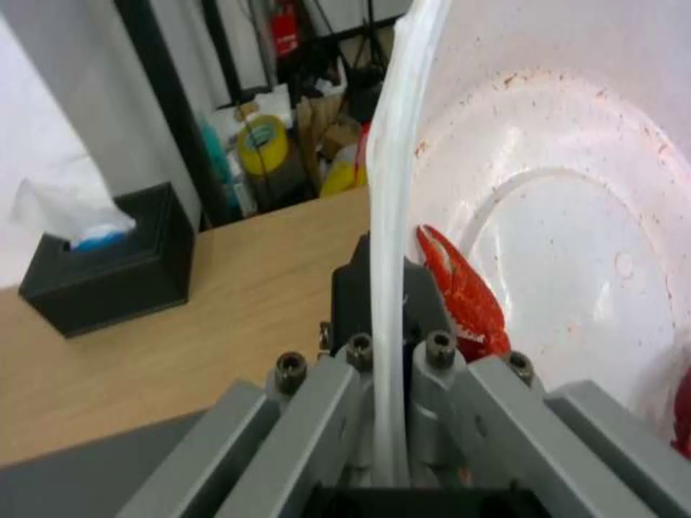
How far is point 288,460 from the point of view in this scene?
0.221 feet

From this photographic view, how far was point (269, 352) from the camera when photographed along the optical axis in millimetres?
488

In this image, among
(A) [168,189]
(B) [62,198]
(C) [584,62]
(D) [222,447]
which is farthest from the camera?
(A) [168,189]

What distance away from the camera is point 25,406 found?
0.507 meters

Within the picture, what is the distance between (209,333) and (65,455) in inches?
8.41

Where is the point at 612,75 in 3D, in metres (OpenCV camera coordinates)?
(0.144, -0.074, 0.185)

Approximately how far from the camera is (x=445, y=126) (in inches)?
7.46

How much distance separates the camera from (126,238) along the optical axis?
51.6 centimetres

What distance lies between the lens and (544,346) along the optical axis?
187mm

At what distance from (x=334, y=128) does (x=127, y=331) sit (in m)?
1.288

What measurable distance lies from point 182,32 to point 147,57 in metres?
0.425

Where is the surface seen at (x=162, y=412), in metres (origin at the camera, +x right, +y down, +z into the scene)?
(-0.246, 0.156, 0.467)

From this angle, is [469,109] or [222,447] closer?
[222,447]

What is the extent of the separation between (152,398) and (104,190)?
0.740 feet

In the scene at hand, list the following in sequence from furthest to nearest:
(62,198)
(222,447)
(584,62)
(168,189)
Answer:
(168,189) > (62,198) > (584,62) > (222,447)

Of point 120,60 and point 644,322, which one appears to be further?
point 120,60

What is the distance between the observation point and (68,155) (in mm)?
519

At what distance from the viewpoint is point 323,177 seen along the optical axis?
150.3 centimetres

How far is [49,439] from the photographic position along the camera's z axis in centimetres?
47.3

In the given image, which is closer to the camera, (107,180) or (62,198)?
(62,198)

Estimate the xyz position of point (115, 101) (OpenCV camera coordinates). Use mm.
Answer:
(-406, -210, 613)

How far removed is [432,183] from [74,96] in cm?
57.7

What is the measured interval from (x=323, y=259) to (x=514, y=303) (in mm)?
391
